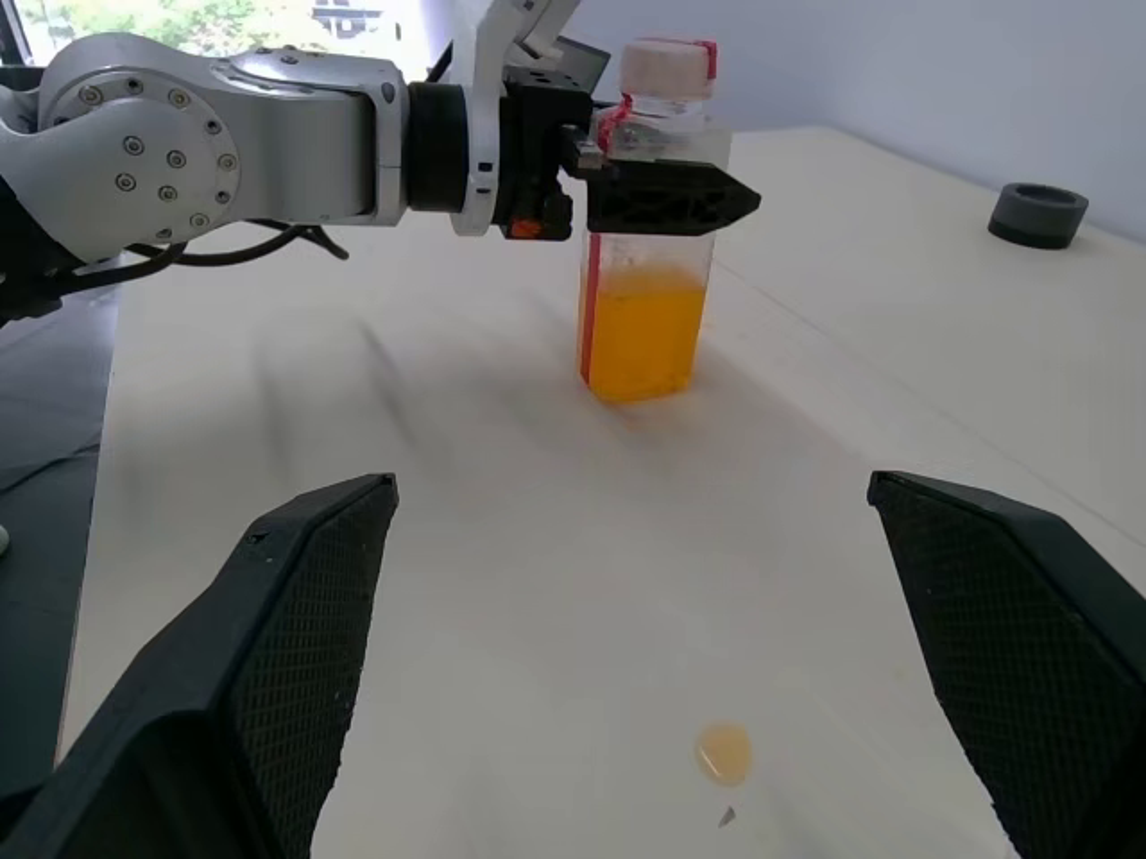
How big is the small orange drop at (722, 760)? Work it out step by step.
True size ≈ 1.7 cm
Opposite edges: (722, 723), (722, 782)
Size in pixels = 782 - 723 = 59 px
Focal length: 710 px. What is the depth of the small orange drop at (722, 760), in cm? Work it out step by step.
Depth = focal length · true size / size in pixels = 710 · 1.7 / 59 = 20.5 cm
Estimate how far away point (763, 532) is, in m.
0.277
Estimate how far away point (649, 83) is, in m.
0.261
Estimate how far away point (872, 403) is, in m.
0.359
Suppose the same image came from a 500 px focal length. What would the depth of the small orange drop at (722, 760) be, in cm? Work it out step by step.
Depth = focal length · true size / size in pixels = 500 · 1.7 / 59 = 14.4 cm
